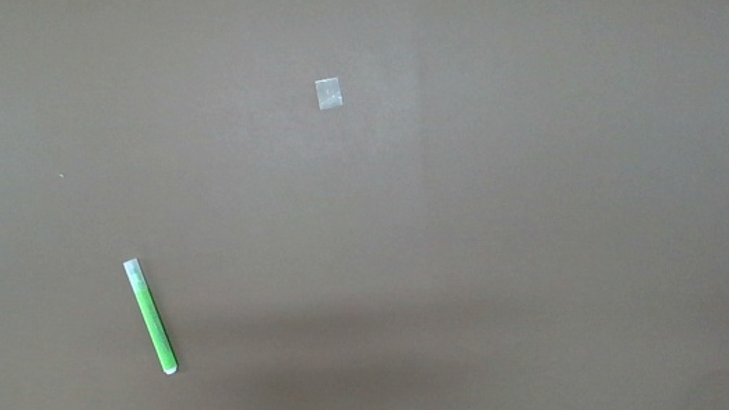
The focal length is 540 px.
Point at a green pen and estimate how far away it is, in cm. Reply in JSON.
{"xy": [136, 277], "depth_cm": 57.8}
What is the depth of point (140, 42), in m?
0.56
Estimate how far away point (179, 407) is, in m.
0.59
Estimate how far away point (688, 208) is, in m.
0.53
